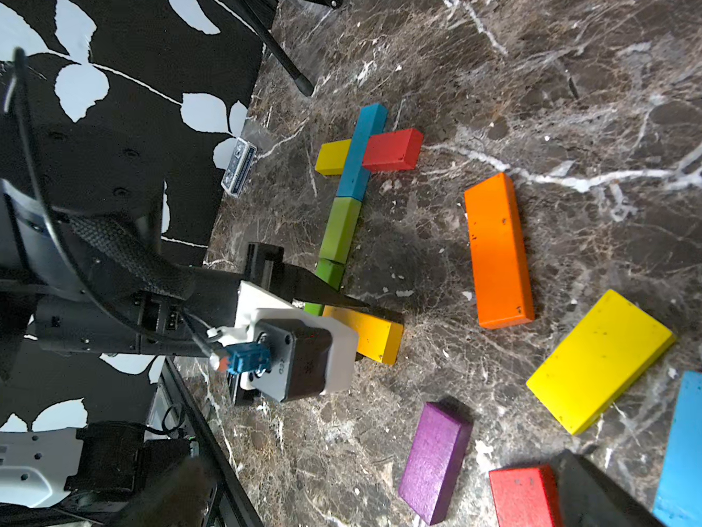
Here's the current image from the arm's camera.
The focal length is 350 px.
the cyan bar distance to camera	0.35 m
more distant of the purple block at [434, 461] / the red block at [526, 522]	the purple block
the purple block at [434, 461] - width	0.03 m
